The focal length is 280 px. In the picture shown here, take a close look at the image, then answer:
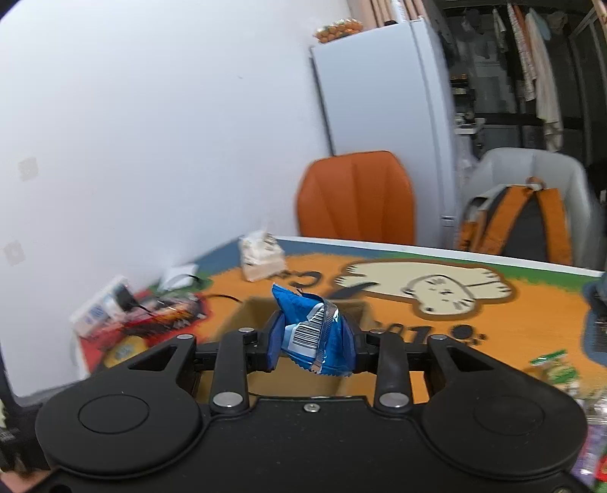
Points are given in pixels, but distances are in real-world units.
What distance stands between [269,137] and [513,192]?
85.0 cm

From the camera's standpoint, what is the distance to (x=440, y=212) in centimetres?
106.7

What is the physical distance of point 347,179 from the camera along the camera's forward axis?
1.113 metres

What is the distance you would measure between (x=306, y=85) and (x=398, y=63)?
1.349 feet

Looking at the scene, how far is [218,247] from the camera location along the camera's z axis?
85.4cm

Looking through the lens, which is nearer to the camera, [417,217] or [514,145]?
[417,217]

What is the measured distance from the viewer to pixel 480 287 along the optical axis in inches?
15.94

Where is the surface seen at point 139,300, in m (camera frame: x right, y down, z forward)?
(-0.433, 0.127, 0.612)

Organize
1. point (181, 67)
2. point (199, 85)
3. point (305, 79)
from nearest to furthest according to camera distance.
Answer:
point (181, 67) → point (199, 85) → point (305, 79)

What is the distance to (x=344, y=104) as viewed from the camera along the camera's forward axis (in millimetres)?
1086

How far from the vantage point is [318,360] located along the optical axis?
11.9 cm

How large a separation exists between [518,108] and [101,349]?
11.344 feet

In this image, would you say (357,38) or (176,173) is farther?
(357,38)

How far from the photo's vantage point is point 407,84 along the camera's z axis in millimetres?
907

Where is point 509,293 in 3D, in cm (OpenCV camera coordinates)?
(31.4, 6.9, 36.8)

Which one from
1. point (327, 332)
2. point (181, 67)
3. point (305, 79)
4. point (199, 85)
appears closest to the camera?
point (327, 332)

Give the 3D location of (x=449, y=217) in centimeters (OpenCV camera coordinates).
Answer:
(56.0, -13.2, 105.8)

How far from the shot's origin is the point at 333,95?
3.580ft

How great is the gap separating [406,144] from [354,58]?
0.422 metres

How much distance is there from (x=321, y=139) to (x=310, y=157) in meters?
0.117

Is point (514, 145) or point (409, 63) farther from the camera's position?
point (514, 145)

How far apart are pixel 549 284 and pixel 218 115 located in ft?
3.174

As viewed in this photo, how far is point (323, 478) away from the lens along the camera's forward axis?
0.036 meters
